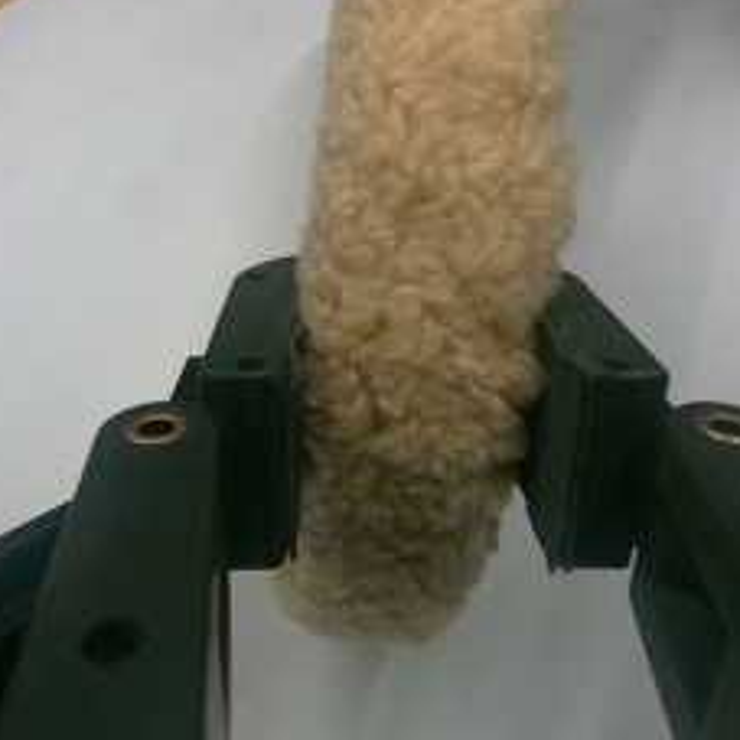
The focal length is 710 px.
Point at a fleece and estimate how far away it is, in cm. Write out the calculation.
Pixel: (431, 252)
Edges: (296, 277), (539, 309)
Size in the image = sqrt((539 - 296)^2 + (309 - 277)^2) = 245 px
True size ≈ 3.3 cm
Depth = focal length * true size / size in the image = 710 * 3.3 / 245 = 9.6 cm
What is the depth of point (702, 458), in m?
0.074
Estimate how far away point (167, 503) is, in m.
0.066
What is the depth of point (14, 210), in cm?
29.7
